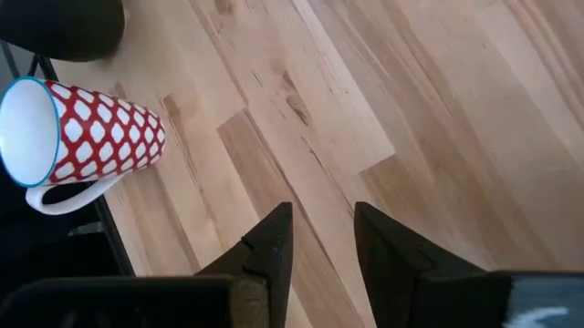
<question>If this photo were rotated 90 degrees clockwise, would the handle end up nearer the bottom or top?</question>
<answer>Top</answer>
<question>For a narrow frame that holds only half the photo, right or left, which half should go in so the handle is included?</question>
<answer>Left</answer>
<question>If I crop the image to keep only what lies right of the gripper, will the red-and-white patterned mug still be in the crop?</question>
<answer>No</answer>
